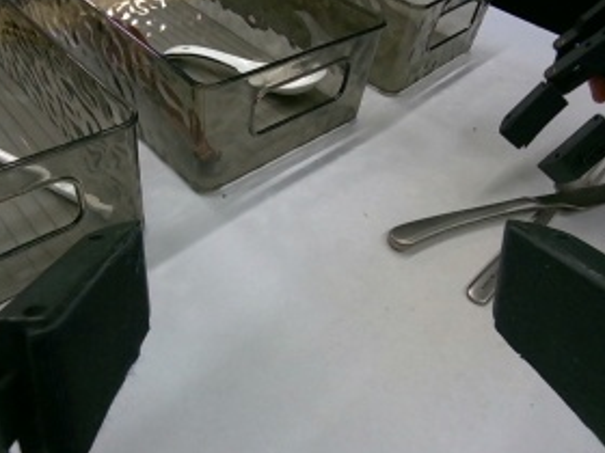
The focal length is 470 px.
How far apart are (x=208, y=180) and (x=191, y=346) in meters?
0.101

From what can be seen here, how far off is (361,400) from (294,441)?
3.6cm

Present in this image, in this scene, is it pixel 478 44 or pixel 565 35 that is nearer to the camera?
pixel 565 35

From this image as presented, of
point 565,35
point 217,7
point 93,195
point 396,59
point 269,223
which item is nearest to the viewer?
point 93,195

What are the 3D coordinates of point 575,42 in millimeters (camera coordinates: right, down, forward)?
(172, -117, 296)

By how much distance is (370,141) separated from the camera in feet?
1.133

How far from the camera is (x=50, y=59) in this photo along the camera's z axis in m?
0.252

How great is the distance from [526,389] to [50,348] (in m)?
0.228

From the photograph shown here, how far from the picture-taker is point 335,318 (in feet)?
0.788

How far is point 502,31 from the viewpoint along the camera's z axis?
51.6 cm

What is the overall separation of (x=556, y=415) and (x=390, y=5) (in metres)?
0.285

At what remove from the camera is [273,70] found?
24.9 centimetres

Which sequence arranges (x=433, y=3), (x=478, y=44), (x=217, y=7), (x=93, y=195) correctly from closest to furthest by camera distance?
(x=93, y=195), (x=433, y=3), (x=217, y=7), (x=478, y=44)

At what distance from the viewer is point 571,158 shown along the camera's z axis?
0.878 feet

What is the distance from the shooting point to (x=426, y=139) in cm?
35.8

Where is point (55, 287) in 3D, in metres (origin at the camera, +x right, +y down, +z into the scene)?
(-0.038, 0.009, 0.070)

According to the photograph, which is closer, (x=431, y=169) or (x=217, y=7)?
(x=431, y=169)

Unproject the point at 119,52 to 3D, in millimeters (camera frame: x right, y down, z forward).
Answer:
(-109, -104, 270)

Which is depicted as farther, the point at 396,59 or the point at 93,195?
the point at 396,59

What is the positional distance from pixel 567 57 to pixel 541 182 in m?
0.089

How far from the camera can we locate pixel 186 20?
0.427 metres

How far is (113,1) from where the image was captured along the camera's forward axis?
1.366ft

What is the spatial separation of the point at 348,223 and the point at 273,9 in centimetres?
20.1
